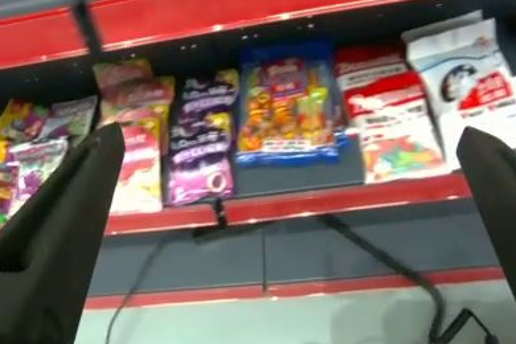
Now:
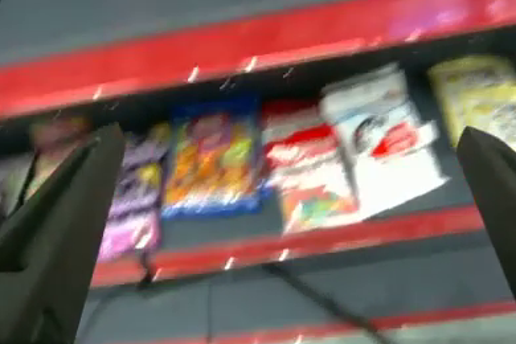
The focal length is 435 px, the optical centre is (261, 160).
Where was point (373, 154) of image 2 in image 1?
[462, 104]
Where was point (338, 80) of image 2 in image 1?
[419, 25]
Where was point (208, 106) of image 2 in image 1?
[280, 51]
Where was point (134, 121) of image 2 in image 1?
[199, 66]
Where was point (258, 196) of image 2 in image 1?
[338, 145]
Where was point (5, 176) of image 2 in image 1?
[69, 121]
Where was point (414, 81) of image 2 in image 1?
[505, 27]
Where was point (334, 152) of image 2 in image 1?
[418, 102]
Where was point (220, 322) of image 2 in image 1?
[273, 271]
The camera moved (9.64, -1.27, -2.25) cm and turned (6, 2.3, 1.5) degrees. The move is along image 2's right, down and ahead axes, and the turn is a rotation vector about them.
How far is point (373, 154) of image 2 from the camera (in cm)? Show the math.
Match in image 1: (462, 104)
Lens distortion: small
Without the rotation = (462, 104) rotated by (-6, -2.3, -1.5) degrees = (439, 146)
Shift in x = 439 - 373 = 66 px
Pixels from centre = 439 - 261 = 178 px
Depth = (focal length * move right - pixels from centre * move ahead) / shift = (435 * 9.64 - 178 * (-2.25)) / 66 = (4193.4 - (-400.5)) / 66 = 4593.9 / 66 = 69.6 cm
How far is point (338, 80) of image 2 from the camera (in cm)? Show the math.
Match in image 1: (419, 25)
Lens distortion: small
Without the rotation = (419, 25) rotated by (-6, -2.3, -1.5) degrees = (393, 71)
Shift in x = 393 - 338 = 55 px
Pixels from centre = 393 - 261 = 132 px
Depth = (focal length * move right - pixels from centre * move ahead) / shift = (435 * 9.64 - 132 * (-2.25)) / 55 = (4193.4 - (-297)) / 55 = 4490.4 / 55 = 81.6 cm
